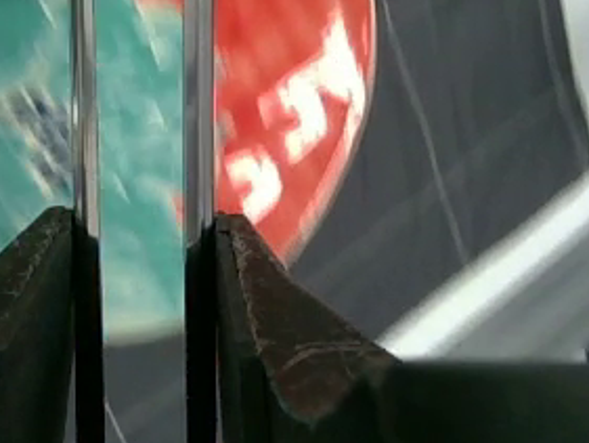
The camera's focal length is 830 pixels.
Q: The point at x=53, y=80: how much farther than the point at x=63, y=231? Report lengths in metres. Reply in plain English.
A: Close to 0.154 metres.
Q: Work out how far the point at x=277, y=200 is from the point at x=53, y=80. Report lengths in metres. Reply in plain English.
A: Estimated: 0.105 metres.
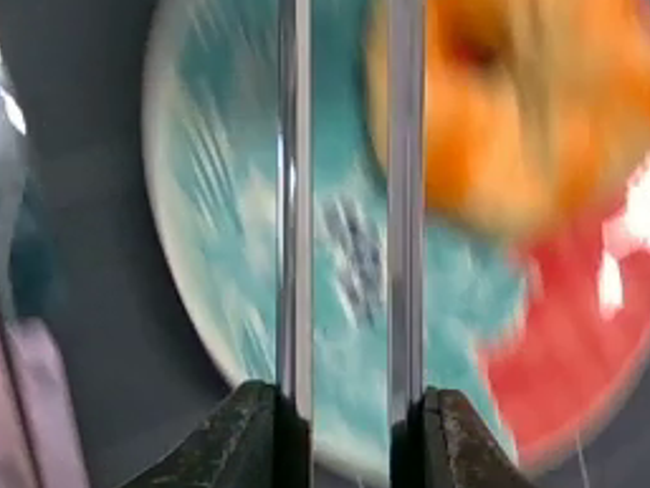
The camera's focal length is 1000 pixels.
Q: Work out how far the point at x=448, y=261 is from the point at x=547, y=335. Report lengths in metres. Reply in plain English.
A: Estimated: 0.049 metres.
